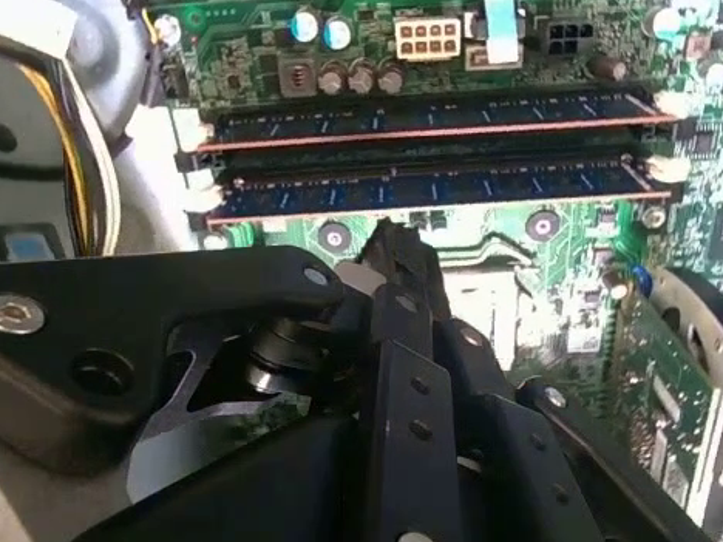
The camera sees the surface at (385,64) at a depth of 7 in.
From the lens, the surface at (410,365) is about 4 in away.
Looking at the surface at (345,176) and the surface at (365,254), what sits nearer the lens is the surface at (365,254).
